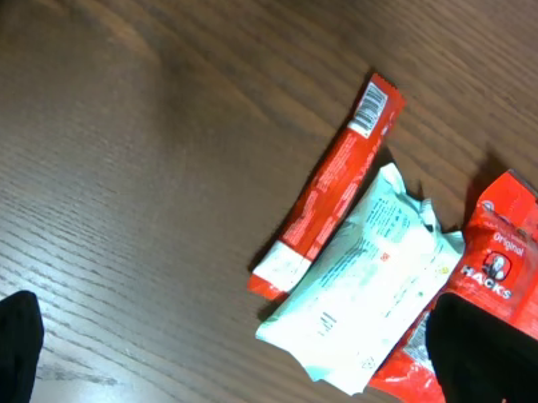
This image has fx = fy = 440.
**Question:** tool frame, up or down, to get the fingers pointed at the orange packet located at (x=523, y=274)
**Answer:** down

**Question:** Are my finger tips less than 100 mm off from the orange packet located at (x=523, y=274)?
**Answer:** no

